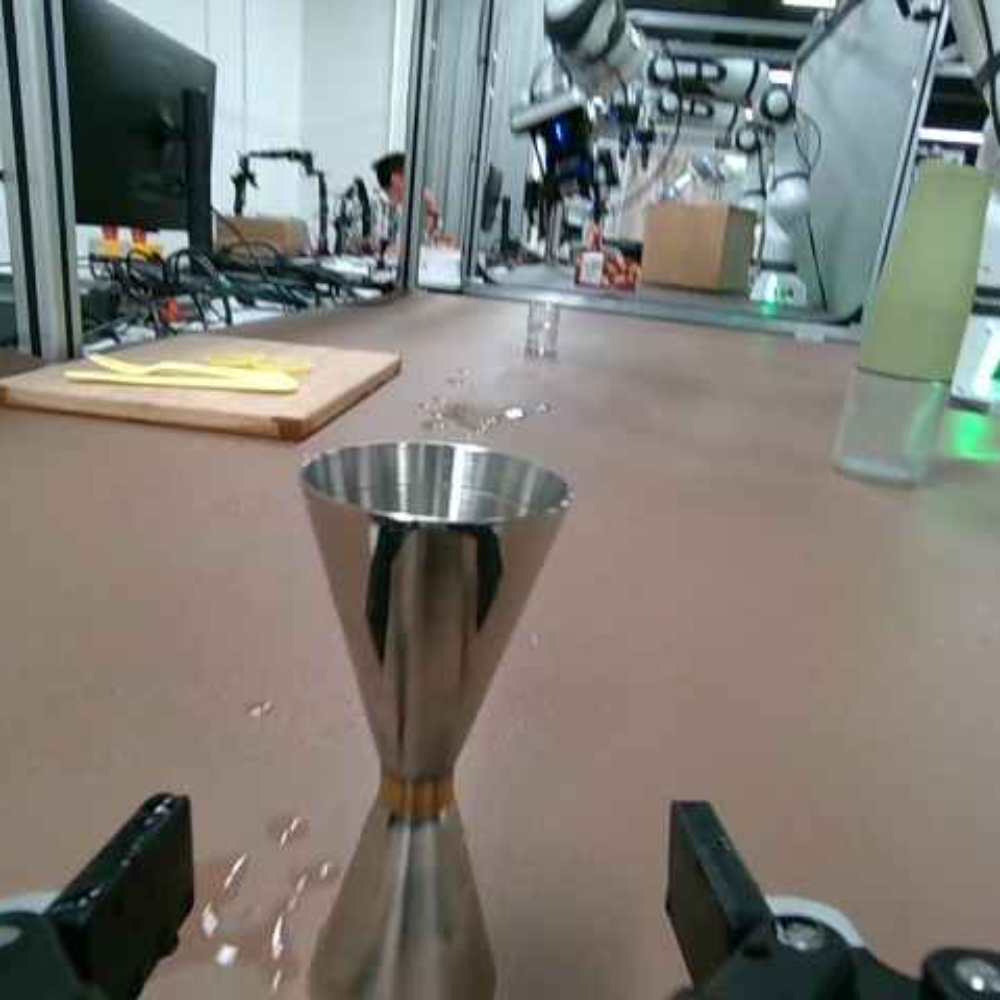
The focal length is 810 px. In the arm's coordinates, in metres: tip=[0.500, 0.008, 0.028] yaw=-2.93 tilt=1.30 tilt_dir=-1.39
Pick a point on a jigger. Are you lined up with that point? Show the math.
Jigger: pixel (432, 542)
Spot straight below the gripper: (433, 813)
Error right in the image ≈ -0.003 m
Error up in the image ≈ -0.016 m (as if seen from straight overhead; perspective puts the point's pixel above the landing spot)
Image right, in the arm's axes = (cos(yaw), sin(yaw)) = (cos(-2.93), sin(-2.93)) = (-0.978, -0.210)
Image up, in the arm's axes = (-sin(yaw), cos(yaw)) = (0.210, -0.978)
Move = error right · image right + error up · image up = -0.003 · (-0.978, -0.210) + (-0.016) · (0.210, -0.978) = (0.000, 0.016) m
New position = tip + move = (0.500, 0.008) + (0.000, 0.016) = (0.500, 0.024) m
Length of the move = √(0.000² + 0.016²) = 0.016 m
Lined up (within 0.02 m)? 0.016 < 0.02, so yes
